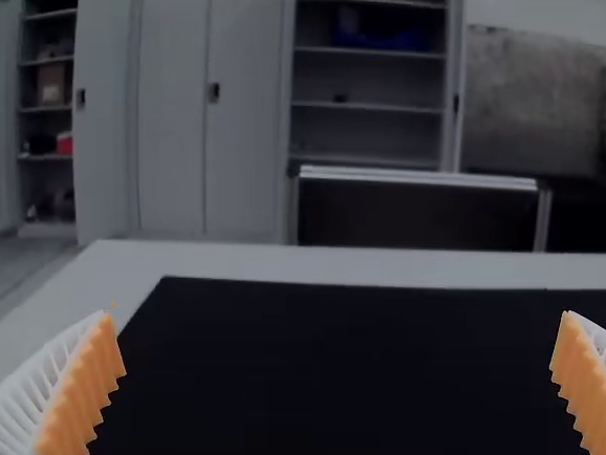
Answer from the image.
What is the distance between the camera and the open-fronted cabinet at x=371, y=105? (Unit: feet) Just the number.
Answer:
11.8
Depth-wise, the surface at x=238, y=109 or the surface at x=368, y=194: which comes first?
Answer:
surface at x=368, y=194
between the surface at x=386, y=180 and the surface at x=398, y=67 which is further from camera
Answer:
surface at x=398, y=67
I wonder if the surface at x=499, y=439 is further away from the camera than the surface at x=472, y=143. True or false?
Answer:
false
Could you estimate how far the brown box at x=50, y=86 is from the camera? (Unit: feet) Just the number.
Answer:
11.8
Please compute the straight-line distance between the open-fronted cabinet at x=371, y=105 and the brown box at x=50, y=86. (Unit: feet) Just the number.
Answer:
7.4
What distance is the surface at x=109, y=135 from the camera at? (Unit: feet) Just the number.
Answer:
11.2
